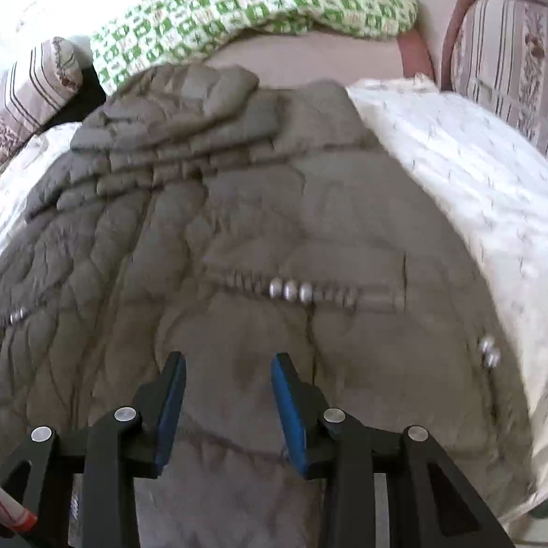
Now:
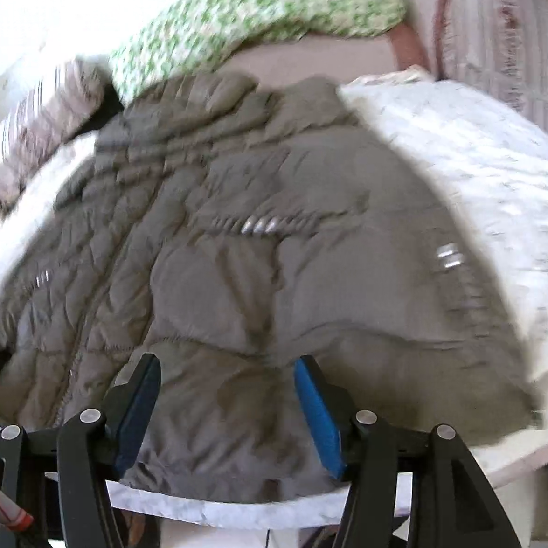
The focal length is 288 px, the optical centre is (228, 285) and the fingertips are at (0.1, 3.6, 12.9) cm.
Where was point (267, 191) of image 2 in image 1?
[290, 239]
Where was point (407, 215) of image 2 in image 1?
[452, 295]
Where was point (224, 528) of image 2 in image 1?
out of view
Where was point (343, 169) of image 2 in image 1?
[378, 221]
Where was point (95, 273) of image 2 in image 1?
[84, 329]
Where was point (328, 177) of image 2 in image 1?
[360, 229]
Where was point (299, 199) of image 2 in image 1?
[331, 258]
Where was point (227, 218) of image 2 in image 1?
[246, 274]
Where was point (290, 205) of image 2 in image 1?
[322, 266]
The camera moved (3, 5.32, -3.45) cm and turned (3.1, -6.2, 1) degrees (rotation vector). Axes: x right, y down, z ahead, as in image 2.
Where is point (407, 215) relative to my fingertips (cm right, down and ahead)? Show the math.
Same point in image 1: (452, 295)
Lens distortion: too large to triangulate
Estimated depth ≈ 14.3 cm
Right of the camera ≈ 10.7 cm
Down from the camera ≈ -4.2 cm
Offset = (right, down, depth) - fingertips = (10.7, -4.2, 14.3) - (0.1, 3.6, 12.9) = (10.6, -7.8, 1.4) cm
Is that point where the fingertips would close? no
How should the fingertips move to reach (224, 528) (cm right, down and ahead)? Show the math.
Same point in image 1: out of view, so can't triangulate
Estimated depth ≈ 10.9 cm
Right of the camera ≈ -0.2 cm
Down from the camera ≈ 12.6 cm
Offset = (right, down, depth) - fingertips = (-0.2, 12.6, 10.9) - (0.1, 3.6, 12.9) = (-0.3, 9.0, -2.0) cm
Is that point where the fingertips would close? no
